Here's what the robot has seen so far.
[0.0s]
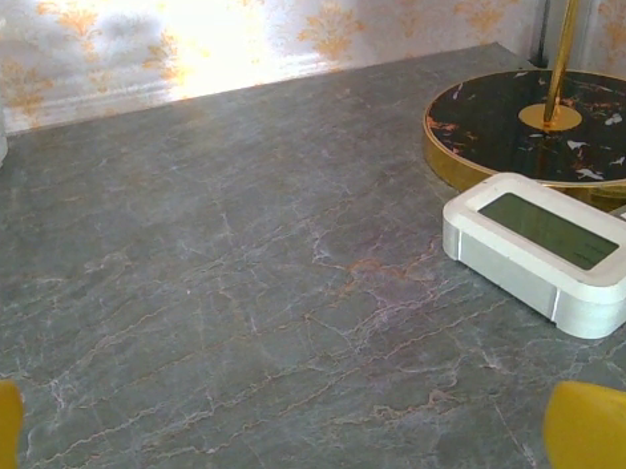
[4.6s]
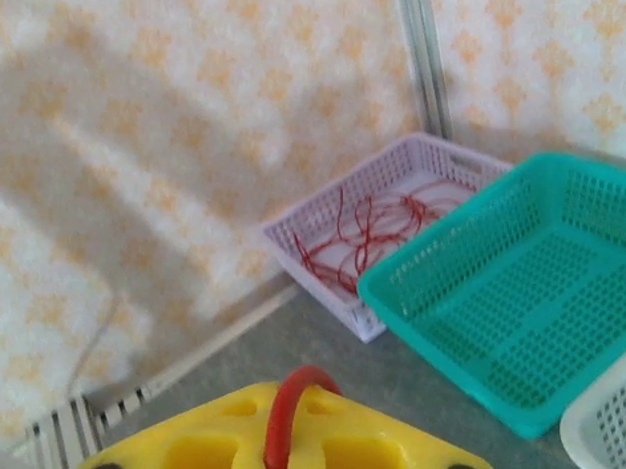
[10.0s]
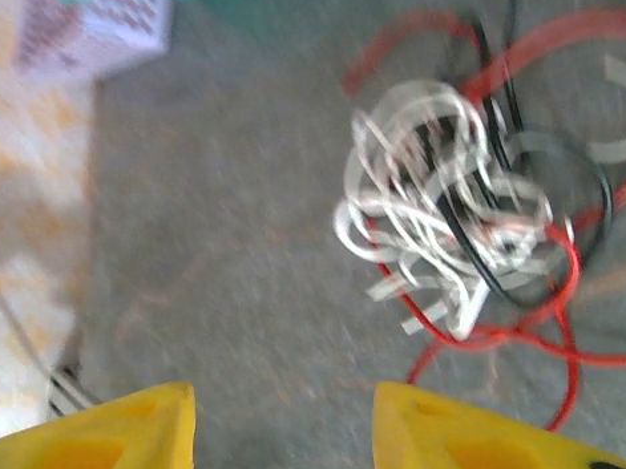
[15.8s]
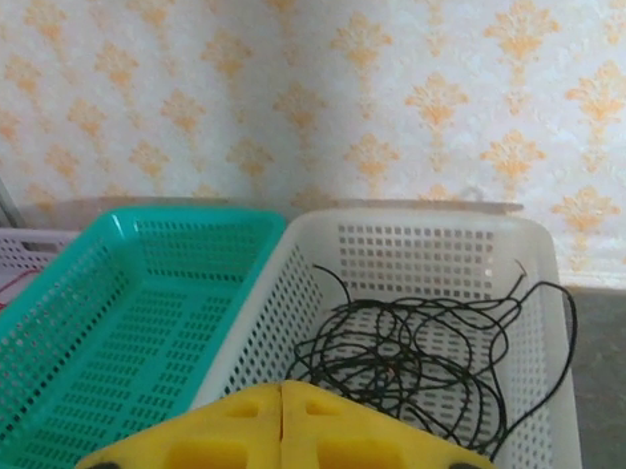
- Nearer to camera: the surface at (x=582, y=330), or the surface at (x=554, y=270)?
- the surface at (x=554, y=270)
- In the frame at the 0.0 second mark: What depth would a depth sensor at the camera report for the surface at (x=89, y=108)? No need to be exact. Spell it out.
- forty-six centimetres
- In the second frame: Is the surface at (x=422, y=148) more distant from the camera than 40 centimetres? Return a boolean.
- true
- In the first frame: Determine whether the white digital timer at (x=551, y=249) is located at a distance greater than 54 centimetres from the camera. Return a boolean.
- false
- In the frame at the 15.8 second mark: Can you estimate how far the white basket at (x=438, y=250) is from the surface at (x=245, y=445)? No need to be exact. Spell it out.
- fifty-one centimetres
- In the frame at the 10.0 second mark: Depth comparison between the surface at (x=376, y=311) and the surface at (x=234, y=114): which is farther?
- the surface at (x=234, y=114)
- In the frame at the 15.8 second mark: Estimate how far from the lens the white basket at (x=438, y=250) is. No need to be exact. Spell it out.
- fifty-six centimetres
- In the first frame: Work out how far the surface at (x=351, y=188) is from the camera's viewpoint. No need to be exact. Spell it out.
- thirty-three centimetres
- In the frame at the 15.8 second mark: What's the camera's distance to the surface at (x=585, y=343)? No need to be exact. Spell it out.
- fifty-three centimetres
